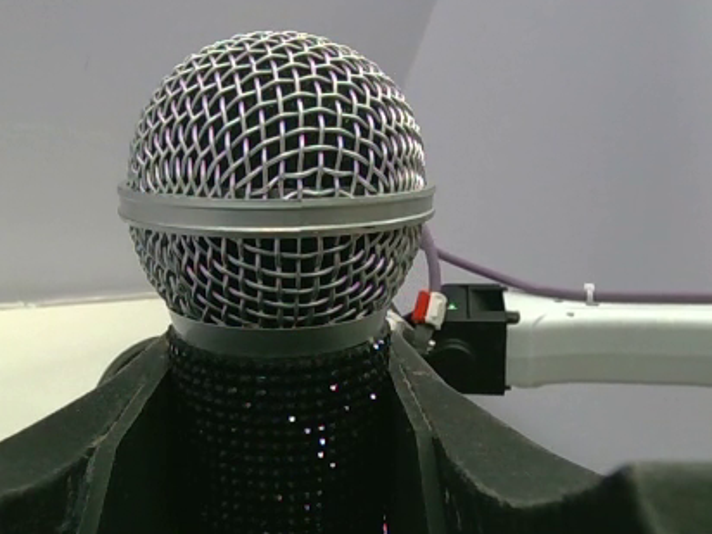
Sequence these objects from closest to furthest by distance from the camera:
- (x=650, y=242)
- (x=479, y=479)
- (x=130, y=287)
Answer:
(x=479, y=479) < (x=650, y=242) < (x=130, y=287)

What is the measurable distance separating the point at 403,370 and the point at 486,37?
0.995 m

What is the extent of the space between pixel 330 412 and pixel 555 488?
0.153ft

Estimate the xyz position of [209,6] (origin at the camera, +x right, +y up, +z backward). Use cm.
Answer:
(-18.1, 32.3, -82.4)

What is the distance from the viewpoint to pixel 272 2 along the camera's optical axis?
879mm

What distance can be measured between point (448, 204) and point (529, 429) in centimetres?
36.2

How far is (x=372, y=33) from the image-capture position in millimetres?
1026

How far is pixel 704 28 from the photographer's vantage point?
82.7cm

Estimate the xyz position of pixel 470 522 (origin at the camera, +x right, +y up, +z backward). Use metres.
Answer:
(0.010, -0.023, -0.063)

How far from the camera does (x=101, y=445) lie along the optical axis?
0.275 feet

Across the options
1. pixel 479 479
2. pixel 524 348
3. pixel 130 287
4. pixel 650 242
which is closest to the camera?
pixel 479 479

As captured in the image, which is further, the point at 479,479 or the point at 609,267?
the point at 609,267

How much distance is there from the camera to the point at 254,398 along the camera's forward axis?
10.5 centimetres

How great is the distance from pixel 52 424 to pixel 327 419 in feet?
0.135

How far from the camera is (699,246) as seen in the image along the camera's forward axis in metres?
0.843

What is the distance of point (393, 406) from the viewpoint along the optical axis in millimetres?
115

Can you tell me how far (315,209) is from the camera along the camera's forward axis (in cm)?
9.4

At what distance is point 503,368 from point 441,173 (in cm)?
67.8

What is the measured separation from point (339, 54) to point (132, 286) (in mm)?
940

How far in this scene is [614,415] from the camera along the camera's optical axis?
92.1cm

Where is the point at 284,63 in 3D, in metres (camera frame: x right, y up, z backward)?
(-0.011, 0.030, -0.099)

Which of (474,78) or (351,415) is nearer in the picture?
(351,415)

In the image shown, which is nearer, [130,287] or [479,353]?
[479,353]
